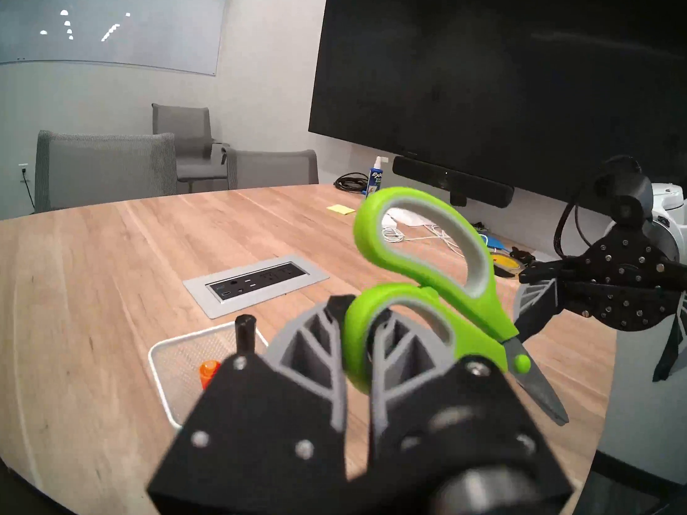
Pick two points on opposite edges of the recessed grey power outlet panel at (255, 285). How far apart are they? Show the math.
Physical size: about 24.2 cm
Edges: (196, 300), (319, 269)
Apparent size = sqrt((319 - 196)^2 + (300 - 269)^2) = 127 px
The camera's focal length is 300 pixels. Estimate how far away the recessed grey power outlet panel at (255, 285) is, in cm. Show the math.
Depth = focal length * physical size / apparent size = 300 * 24.2 / 127 = 57.2 cm
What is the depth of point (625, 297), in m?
0.196
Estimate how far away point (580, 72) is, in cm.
76.5
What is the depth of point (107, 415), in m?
0.251
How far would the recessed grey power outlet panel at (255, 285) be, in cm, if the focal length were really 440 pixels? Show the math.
Depth = focal length * physical size / apparent size = 440 * 24.2 / 127 = 83.8 cm
